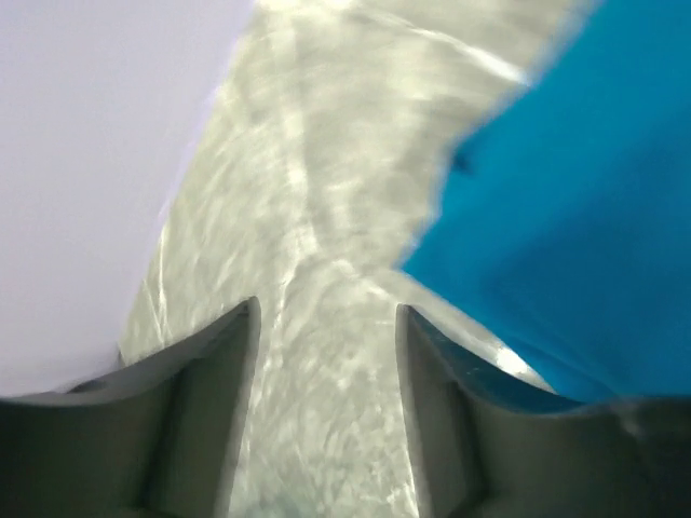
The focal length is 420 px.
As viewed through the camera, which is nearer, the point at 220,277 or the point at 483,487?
the point at 483,487

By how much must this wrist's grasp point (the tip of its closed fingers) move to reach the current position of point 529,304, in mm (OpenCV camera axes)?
(88, 1, 37)

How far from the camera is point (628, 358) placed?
0.529ft

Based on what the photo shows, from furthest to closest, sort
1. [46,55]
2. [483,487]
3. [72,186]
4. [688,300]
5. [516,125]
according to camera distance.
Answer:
1. [72,186]
2. [46,55]
3. [516,125]
4. [688,300]
5. [483,487]

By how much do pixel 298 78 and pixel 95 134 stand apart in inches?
6.20

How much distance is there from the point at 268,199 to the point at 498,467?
263 mm

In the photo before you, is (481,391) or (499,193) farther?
(499,193)

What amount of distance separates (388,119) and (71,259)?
320 mm

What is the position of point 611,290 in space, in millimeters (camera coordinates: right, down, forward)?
(102, 11, 160)

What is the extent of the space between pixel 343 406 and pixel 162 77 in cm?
26.1

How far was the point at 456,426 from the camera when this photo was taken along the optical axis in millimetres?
73

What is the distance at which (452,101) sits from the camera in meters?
0.202

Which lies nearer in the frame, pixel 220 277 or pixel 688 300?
pixel 688 300

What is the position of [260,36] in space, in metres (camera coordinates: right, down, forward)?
(-0.058, -0.158, 0.293)

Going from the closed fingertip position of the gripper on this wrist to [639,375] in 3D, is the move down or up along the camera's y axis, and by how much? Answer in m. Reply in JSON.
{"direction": "down", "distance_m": 0.026}

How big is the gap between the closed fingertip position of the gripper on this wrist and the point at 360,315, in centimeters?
10.1

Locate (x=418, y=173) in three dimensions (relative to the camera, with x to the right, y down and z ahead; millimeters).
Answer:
(38, -45, 217)

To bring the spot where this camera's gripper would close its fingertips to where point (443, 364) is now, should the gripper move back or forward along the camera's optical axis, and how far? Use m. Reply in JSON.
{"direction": "back", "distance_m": 0.058}

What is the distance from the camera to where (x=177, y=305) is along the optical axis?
395 mm

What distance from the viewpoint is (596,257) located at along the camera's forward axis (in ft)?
0.530

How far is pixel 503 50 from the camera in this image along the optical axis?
18.5 cm

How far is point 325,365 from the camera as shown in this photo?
0.269 metres

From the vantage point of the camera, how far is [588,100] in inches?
6.23

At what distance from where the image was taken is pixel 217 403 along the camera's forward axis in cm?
10.4

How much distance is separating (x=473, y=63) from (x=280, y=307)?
19.1cm

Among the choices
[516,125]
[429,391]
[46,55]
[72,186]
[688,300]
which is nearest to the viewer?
[429,391]
